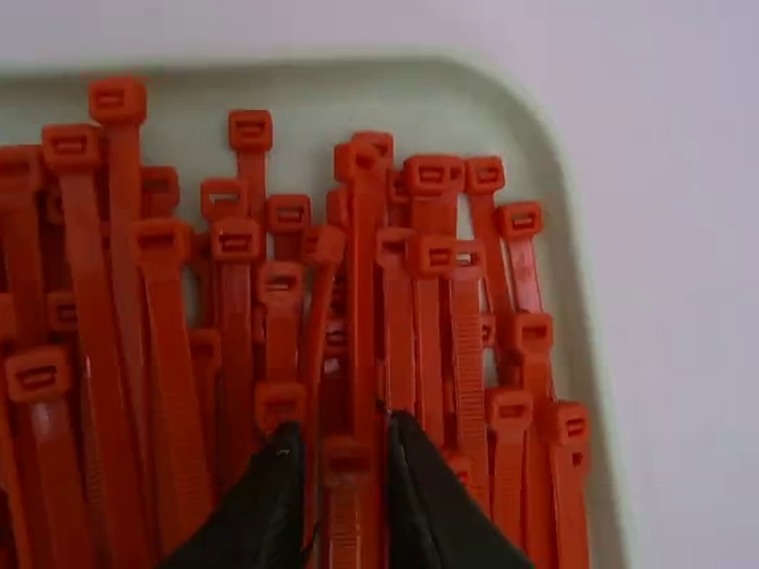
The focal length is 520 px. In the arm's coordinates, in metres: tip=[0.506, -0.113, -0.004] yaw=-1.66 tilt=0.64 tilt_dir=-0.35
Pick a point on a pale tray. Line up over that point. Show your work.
Pale tray: pixel (494, 97)
Spot straight below the gripper: (344, 439)
Error right in the image ≈ 0.037 m
Error up in the image ≈ 0.075 m
Image right, in the arm's axes = (cos(yaw), sin(yaw)) = (cos(-1.66), sin(-1.66)) = (-0.089, -0.996)
Image up, in the arm's axes = (-sin(yaw), cos(yaw)) = (0.996, -0.089)
Move = error right · image right + error up · image up = 0.037 · (-0.089, -0.996) + 0.075 · (0.996, -0.089) = (0.071, -0.044) m
Goal = tip + move = (0.506, -0.113) + (0.071, -0.044) = (0.577, -0.157) m
Distance to move = √(0.071² + (-0.044)²) = 0.084 m
Already lined up (within 0.02 m)? 0.084 ≥ 0.02, so no
